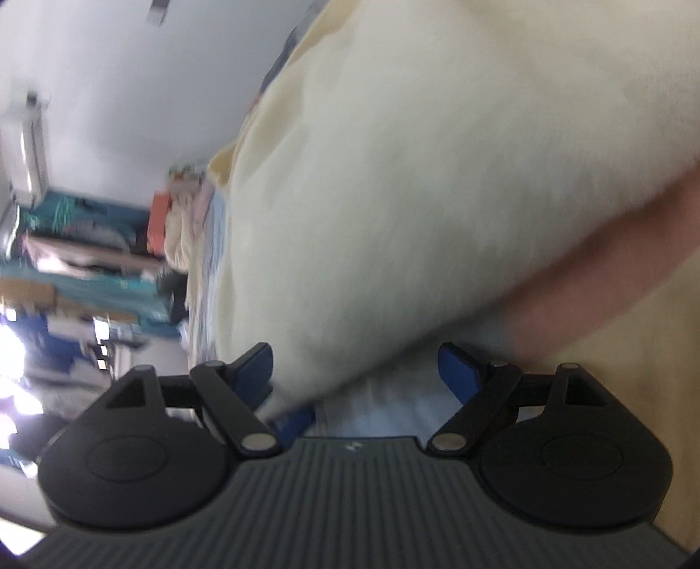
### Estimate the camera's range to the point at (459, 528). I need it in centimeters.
3.5cm

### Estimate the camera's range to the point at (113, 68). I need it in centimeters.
111.6cm

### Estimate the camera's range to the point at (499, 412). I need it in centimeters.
6.8cm

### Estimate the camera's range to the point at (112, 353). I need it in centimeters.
156.0cm

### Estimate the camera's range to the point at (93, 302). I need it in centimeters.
134.8cm

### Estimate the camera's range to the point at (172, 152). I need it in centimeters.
176.8cm

